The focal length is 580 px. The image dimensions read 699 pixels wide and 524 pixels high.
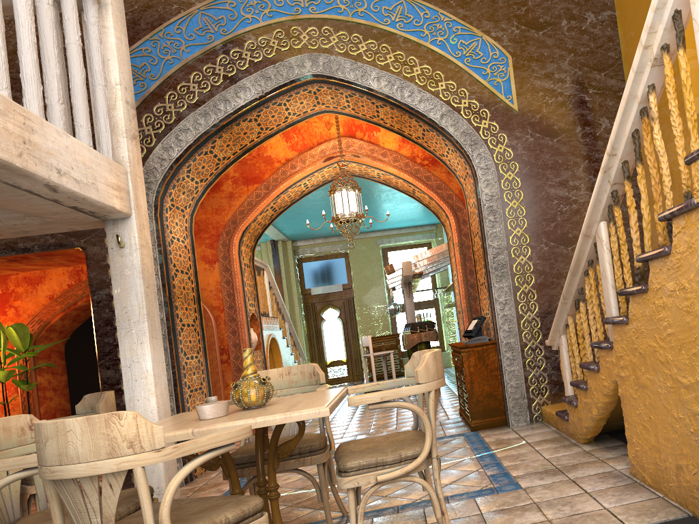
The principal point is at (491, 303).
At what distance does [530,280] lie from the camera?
7036 mm

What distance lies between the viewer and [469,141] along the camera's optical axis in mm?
6892

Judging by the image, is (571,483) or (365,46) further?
(365,46)

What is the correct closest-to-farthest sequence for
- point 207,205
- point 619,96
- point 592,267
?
point 592,267 → point 619,96 → point 207,205

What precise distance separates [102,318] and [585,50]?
6.37m

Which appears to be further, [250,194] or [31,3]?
[250,194]

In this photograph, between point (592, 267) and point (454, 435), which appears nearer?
point (592, 267)

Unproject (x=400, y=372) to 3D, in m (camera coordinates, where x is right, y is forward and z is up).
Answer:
(-2.57, 16.98, -2.02)

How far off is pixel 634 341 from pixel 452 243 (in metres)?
6.86

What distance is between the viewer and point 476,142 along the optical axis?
692 centimetres

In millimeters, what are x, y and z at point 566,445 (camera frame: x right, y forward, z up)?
(762, 5557, -1353)

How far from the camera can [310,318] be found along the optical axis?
17382 mm

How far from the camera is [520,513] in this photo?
3845 millimetres

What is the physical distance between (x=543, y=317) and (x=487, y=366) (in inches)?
34.9

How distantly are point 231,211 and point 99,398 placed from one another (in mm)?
5255

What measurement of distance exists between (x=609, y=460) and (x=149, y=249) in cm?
410

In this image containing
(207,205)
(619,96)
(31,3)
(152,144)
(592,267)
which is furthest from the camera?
(207,205)

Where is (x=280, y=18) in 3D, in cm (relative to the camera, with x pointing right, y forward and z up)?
(-246, 670, 329)

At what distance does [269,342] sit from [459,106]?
6.94 m

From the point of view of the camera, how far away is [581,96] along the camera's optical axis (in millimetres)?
7242

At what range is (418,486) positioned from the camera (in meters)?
4.88

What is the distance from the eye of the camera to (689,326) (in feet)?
10.4

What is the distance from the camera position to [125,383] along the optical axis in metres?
4.34
